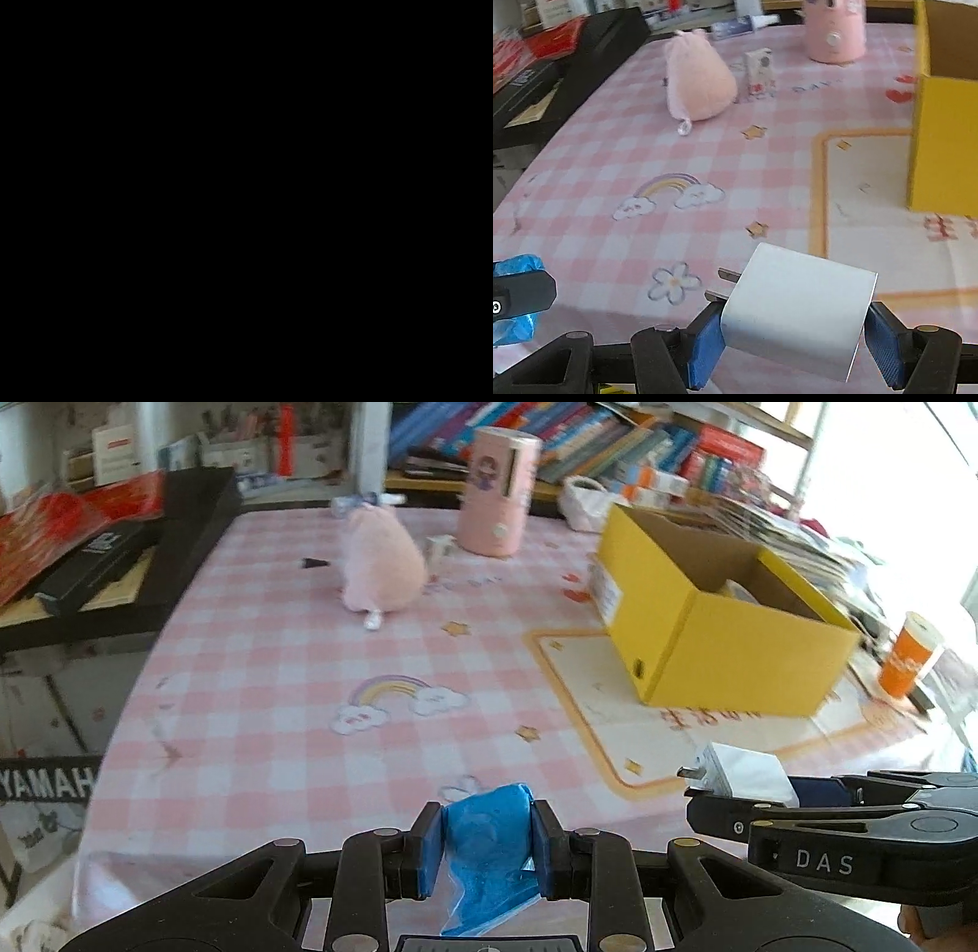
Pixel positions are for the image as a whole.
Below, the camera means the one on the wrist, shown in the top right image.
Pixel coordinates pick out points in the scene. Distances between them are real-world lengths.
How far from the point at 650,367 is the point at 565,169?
0.43 meters

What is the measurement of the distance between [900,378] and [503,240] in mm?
411

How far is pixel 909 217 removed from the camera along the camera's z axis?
0.29 metres

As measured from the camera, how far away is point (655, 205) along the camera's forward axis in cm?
36.5

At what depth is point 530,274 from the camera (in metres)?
0.16

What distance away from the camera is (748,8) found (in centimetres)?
68.8

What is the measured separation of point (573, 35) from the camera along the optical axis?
2.364 feet

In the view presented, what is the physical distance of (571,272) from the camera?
0.32 meters

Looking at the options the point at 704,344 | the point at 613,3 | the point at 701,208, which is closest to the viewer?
the point at 704,344

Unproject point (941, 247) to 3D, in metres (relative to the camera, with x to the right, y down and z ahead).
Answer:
(0.150, 0.037, 0.265)

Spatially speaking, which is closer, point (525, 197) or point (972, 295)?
point (972, 295)

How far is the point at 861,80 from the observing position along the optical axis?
0.48 meters

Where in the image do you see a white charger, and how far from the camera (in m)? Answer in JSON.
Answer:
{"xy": [798, 315], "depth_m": 0.123}

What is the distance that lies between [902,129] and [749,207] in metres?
0.18

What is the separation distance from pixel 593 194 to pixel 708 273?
178 millimetres

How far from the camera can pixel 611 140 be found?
1.560 ft

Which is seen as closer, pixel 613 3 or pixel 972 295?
pixel 972 295

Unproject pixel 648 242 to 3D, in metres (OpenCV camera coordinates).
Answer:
(-0.073, 0.038, 0.330)
